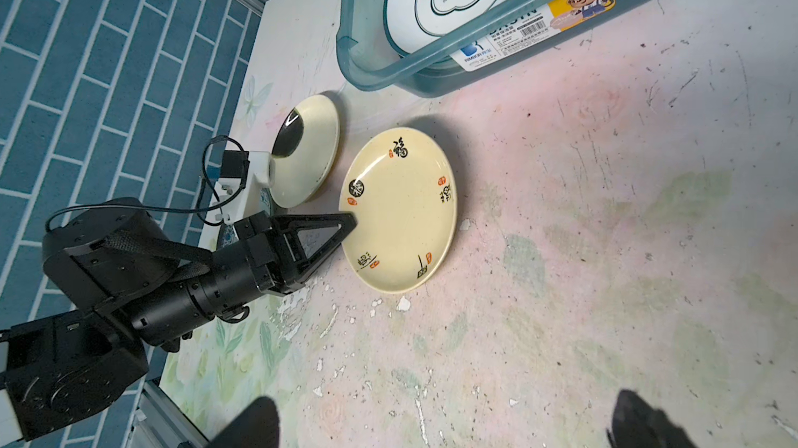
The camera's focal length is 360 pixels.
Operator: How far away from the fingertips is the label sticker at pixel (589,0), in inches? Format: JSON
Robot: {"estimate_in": 10.8}
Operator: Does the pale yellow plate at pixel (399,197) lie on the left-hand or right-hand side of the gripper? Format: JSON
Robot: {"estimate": "left"}
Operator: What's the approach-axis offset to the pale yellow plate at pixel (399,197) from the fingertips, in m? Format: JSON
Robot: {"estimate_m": 0.283}
